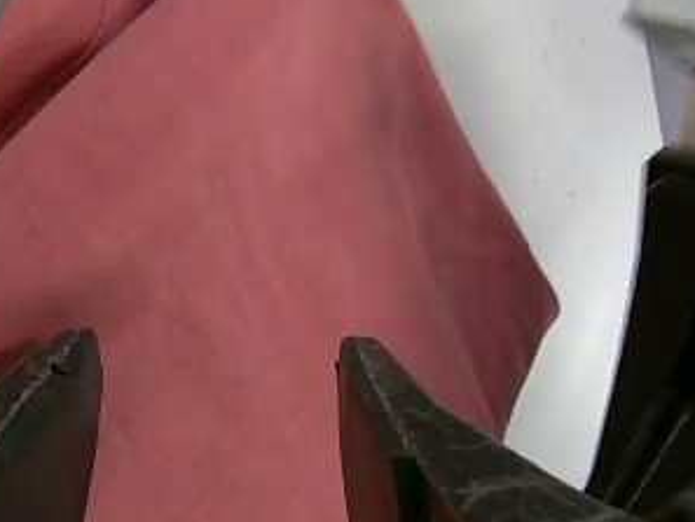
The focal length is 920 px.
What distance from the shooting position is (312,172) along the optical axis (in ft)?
0.790

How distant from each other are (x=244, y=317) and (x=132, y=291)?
0.036 m

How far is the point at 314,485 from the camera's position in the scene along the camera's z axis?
0.227 m

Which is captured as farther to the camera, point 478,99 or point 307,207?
point 478,99

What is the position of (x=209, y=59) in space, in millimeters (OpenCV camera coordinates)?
(-32, -46, 207)

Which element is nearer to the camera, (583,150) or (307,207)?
(307,207)

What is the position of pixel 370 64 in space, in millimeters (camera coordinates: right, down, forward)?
(6, -58, 271)

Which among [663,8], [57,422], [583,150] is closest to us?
[57,422]

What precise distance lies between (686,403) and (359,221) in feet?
0.315

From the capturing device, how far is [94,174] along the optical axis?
17.8 cm

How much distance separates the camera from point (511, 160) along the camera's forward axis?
418 millimetres

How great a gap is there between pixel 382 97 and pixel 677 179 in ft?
0.279

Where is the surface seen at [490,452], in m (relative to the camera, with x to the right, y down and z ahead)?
(0.015, 0.020, 0.097)

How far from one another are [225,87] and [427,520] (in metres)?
0.149

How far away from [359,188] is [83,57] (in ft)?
0.305

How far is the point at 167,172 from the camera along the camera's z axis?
19.4cm

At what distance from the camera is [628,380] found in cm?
24.9

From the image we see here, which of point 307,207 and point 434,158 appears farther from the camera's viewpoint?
point 434,158

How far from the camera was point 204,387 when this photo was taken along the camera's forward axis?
0.201 m

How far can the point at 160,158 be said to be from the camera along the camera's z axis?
192mm

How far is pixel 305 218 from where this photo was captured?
0.237 meters

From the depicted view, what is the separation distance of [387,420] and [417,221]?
0.184 metres

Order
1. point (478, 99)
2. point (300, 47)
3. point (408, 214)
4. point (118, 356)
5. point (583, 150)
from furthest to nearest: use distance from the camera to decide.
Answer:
point (583, 150), point (478, 99), point (408, 214), point (300, 47), point (118, 356)
